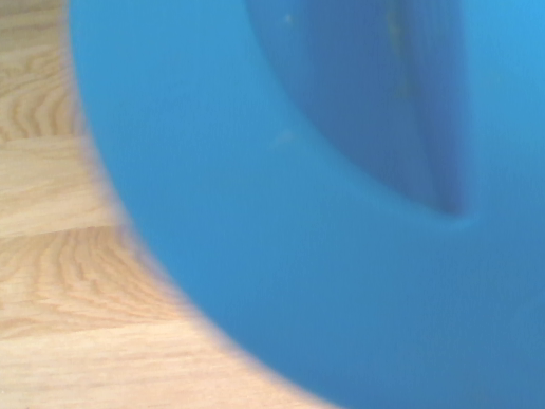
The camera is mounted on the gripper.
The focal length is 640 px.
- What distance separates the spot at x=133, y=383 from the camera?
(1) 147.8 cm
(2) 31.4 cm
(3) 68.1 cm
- 2
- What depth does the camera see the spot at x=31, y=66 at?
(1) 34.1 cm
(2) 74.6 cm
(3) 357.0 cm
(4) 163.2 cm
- 1
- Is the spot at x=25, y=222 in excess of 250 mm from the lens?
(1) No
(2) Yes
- 2
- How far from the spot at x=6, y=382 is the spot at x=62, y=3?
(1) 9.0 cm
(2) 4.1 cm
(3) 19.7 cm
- 3
